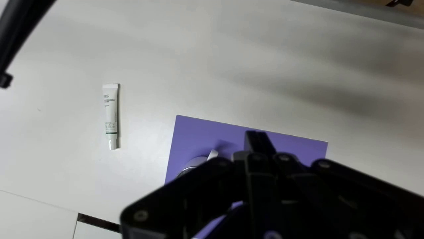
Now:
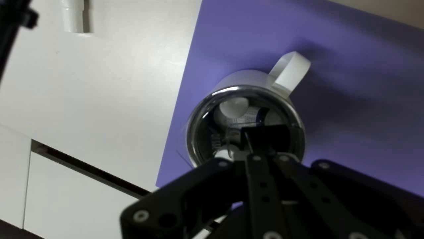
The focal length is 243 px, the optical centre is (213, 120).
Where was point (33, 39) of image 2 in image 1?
[87, 154]
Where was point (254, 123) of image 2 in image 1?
hidden
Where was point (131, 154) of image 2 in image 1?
hidden
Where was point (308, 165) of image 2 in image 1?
on the gripper
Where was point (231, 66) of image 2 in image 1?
[191, 156]
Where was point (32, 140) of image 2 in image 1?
[78, 214]
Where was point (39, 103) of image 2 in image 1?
[86, 189]
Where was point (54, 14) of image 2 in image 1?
[100, 141]
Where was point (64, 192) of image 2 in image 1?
out of view
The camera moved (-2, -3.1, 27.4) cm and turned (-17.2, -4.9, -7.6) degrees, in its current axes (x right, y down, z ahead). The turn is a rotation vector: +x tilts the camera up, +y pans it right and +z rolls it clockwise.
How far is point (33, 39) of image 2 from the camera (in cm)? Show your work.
Match in image 1: (87, 154)
Lens distortion: small
With the camera's turn undone = (87, 154) rotated by (17.2, 4.9, 7.6) degrees = (112, 65)
Disparity in x = 112 − 33 = 79 px
Pixels from centre = 112 − 213 = -101 px
Depth = (focal length × move right − pixels from centre × move ahead) / disparity = (243 × (-2) − (-101) × 27.4) / 79 = (-486 − (-2767.4)) / 79 = 2281.4 / 79 = 28.9 cm
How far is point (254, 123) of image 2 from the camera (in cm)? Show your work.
Match in image 1: hidden, so can't triangulate
Depth by eye ≈ 18.9 cm
